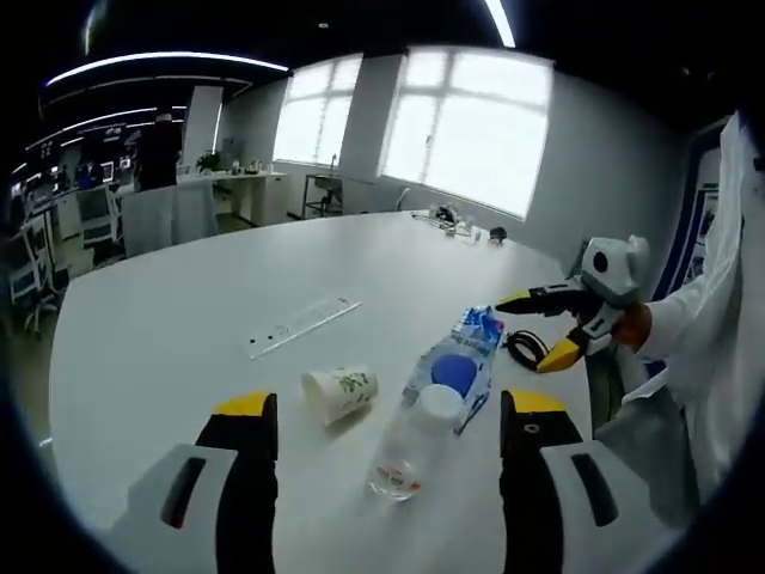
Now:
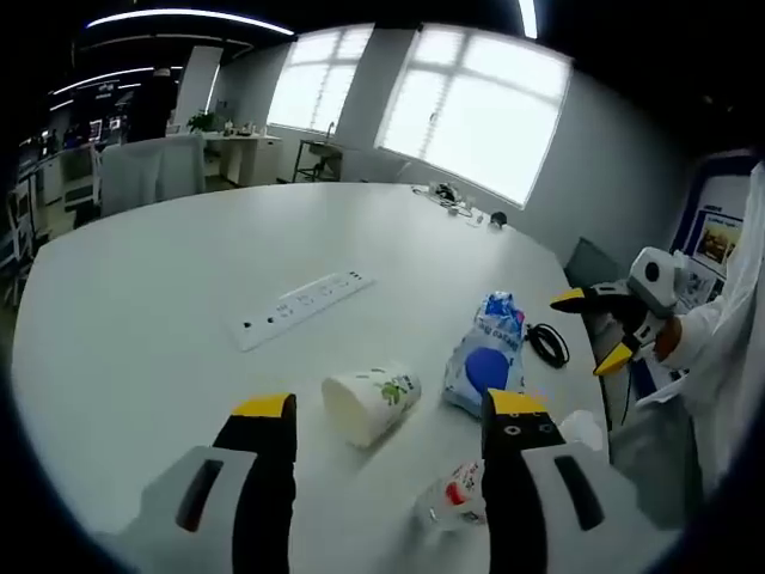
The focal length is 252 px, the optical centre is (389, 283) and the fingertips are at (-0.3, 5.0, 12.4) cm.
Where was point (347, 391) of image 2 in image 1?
[315, 382]
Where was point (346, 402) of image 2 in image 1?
[314, 390]
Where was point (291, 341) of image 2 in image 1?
[285, 352]
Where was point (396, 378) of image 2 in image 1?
[353, 374]
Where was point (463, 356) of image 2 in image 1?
[429, 363]
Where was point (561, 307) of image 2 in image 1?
[509, 310]
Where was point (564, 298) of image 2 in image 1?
[508, 300]
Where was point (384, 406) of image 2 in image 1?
[341, 393]
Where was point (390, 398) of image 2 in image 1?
[345, 388]
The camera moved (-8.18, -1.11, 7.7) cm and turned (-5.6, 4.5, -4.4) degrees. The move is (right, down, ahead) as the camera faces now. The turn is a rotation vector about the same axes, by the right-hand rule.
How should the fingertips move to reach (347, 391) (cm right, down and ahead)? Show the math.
Same point in image 1: (315, 382)
Lens distortion: too large to triangulate
Depth ≈ 19.8 cm
Right of the camera ≈ -3.6 cm
Down from the camera ≈ 9.2 cm
From the fingertips = (right, down, depth) - fingertips = (-3.6, 9.2, 19.8) - (-0.3, 5.0, 12.4) = (-3.3, 4.2, 7.4) cm
Between the fingers? no
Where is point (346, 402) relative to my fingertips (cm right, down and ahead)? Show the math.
Same point in image 1: (314, 390)
Lens distortion: too large to triangulate
Depth ≈ 20.1 cm
Right of the camera ≈ -3.8 cm
Down from the camera ≈ 10.4 cm
From the fingertips = (right, down, depth) - fingertips = (-3.8, 10.4, 20.1) - (-0.3, 5.0, 12.4) = (-3.5, 5.4, 7.7) cm
Between the fingers? no
